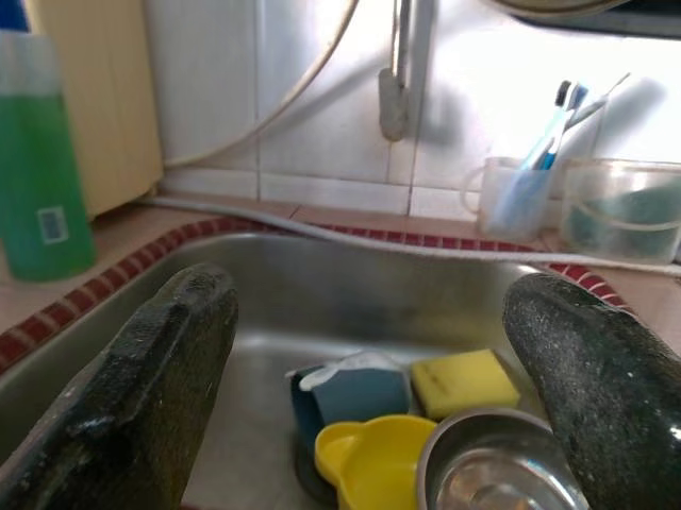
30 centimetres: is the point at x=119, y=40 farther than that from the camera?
Yes.

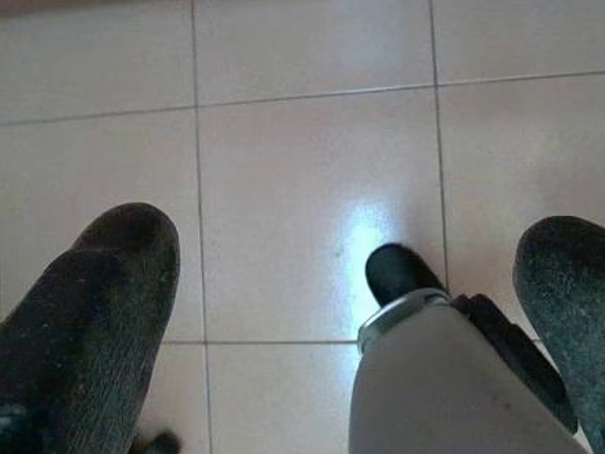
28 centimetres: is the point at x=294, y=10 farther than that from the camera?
Yes.

